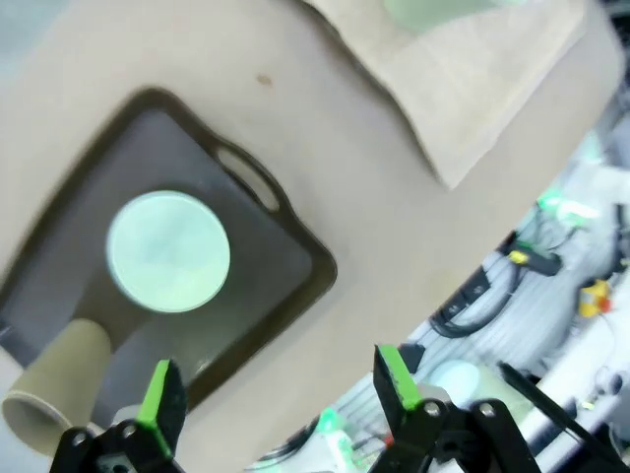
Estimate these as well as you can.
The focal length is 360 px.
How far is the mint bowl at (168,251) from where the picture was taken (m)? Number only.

0.310

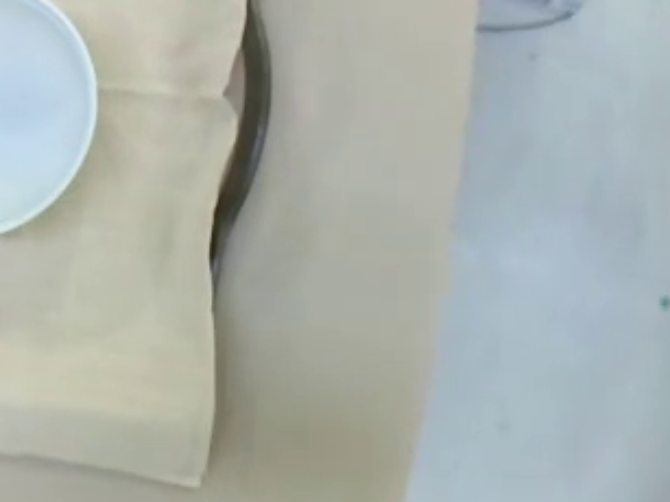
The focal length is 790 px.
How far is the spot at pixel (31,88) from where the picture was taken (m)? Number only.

0.348

